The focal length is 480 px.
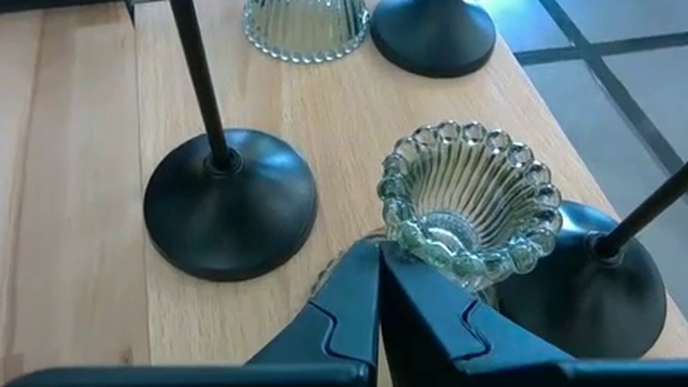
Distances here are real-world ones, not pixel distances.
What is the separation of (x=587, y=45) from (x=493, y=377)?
80.43 inches

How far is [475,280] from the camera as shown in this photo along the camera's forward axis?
0.10 meters

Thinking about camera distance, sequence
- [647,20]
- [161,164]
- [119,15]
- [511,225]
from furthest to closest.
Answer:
[647,20], [119,15], [161,164], [511,225]

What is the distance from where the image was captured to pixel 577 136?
1546 millimetres

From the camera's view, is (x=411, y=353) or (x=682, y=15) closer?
(x=411, y=353)

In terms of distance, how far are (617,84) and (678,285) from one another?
0.76 m

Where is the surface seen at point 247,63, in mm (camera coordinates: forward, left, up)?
(246, 49, 67)

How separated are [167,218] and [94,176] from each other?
230mm

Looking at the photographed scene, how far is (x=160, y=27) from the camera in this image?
0.831 feet

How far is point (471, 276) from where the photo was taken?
9.8 centimetres

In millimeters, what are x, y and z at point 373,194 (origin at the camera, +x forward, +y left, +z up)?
(209, -12, 0)

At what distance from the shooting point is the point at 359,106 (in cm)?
23.6

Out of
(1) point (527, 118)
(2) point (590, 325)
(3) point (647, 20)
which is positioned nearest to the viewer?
(2) point (590, 325)

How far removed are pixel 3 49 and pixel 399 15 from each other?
15.46 inches

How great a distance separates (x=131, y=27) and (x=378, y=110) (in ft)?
1.13

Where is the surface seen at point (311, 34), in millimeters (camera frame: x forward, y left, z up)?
(243, 16, 80)

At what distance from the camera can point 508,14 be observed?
6.143 feet

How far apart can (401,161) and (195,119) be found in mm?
139

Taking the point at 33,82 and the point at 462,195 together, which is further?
the point at 33,82

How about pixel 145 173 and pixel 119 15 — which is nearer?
pixel 145 173

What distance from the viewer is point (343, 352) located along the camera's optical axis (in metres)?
0.06

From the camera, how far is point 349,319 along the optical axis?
7.0 centimetres

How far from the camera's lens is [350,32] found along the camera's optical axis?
251 mm
